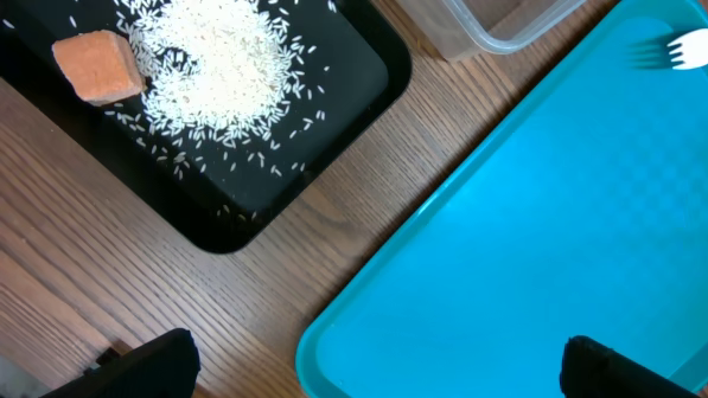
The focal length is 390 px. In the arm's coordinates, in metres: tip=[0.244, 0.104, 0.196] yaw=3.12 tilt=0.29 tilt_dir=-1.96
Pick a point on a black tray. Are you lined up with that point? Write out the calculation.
Black tray: pixel (362, 49)
Spot straight below the gripper: (350, 209)
Offset right in the image ≈ 0.008 m
Offset up in the image ≈ 0.115 m
Image right, in the arm's axes = (cos(yaw), sin(yaw)) = (cos(3.12), sin(3.12)) = (-1.000, 0.022)
Image up, in the arm's axes = (-sin(yaw), cos(yaw)) = (-0.022, -1.000)
Move = offset right * image right + offset up * image up = 0.008 * (-1.000, 0.022) + 0.115 * (-0.022, -1.000) = (-0.011, -0.115) m
Goal = tip + move = (0.244, 0.104) + (-0.011, -0.115) = (0.233, -0.011) m
Length of the move = sqrt((-0.011)^2 + (-0.115)^2) = 0.116 m
Lined up (within 0.02 m)? 0.116 >= 0.02, so no
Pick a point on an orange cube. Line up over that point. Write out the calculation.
Orange cube: pixel (93, 55)
Spot straight below the gripper: (350, 209)
Offset right in the image ≈ -0.158 m
Offset up in the image ≈ 0.102 m
Image right, in the arm's axes = (cos(yaw), sin(yaw)) = (cos(3.12), sin(3.12)) = (-1.000, 0.022)
Image up, in the arm's axes = (-sin(yaw), cos(yaw)) = (-0.022, -1.000)
Move = offset right * image right + offset up * image up = -0.158 * (-1.000, 0.022) + 0.102 * (-0.022, -1.000) = (0.156, -0.105) m
Goal = tip + move = (0.244, 0.104) + (0.156, -0.105) = (0.400, -0.001) m
Length of the move = sqrt(0.156^2 + (-0.105)^2) = 0.188 m
Already lined up (within 0.02 m)? 0.188 >= 0.02, so no
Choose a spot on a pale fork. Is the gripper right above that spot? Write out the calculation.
Pale fork: pixel (705, 43)
Spot straight below the gripper: (350, 209)
Offset right in the image ≈ 0.249 m
Offset up in the image ≈ 0.124 m
Image right, in the arm's axes = (cos(yaw), sin(yaw)) = (cos(3.12), sin(3.12)) = (-1.000, 0.022)
Image up, in the arm's axes = (-sin(yaw), cos(yaw)) = (-0.022, -1.000)
Move = offset right * image right + offset up * image up = 0.249 * (-1.000, 0.022) + 0.124 * (-0.022, -1.000) = (-0.252, -0.119) m
Goal = tip + move = (0.244, 0.104) + (-0.252, -0.119) = (-0.008, -0.015) m
Length of the move = sqrt((-0.252)^2 + (-0.119)^2) = 0.279 m
Lined up (within 0.02 m)? 0.279 >= 0.02, so no
